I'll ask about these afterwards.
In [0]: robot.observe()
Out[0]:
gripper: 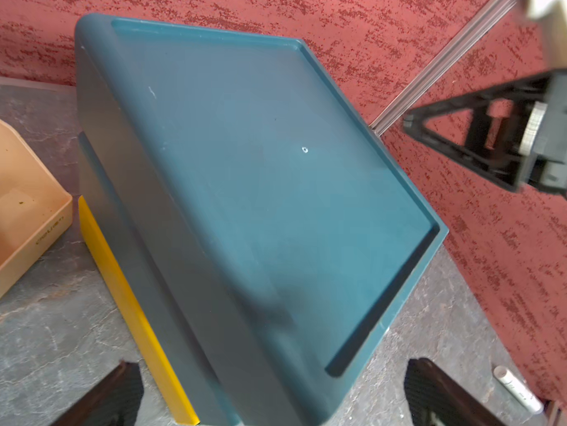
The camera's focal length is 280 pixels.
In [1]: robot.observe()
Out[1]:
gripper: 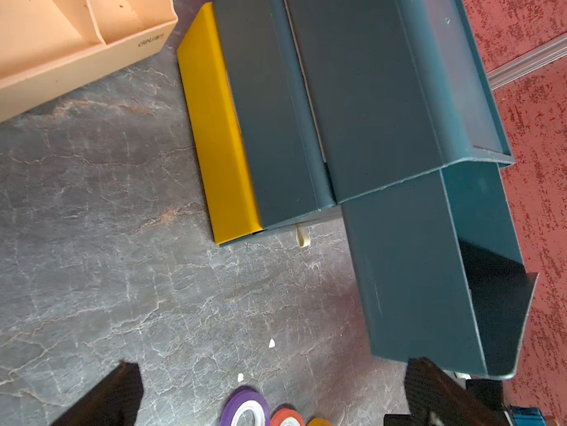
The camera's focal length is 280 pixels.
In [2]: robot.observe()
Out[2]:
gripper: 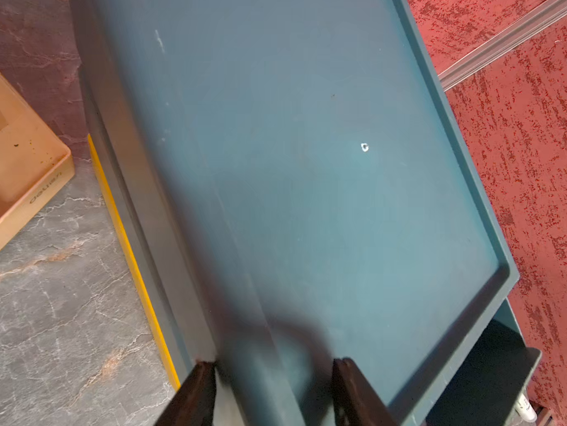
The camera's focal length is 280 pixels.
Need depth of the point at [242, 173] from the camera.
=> roughly 9.8 cm
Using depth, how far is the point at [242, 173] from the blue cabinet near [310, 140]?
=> roughly 3.8 cm
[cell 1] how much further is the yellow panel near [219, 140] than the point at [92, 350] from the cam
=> roughly 5.6 cm
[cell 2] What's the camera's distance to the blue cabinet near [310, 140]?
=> roughly 12.0 cm
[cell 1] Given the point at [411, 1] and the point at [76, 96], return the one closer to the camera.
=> the point at [411, 1]
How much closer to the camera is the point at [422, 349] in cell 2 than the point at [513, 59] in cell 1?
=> 57.4 cm
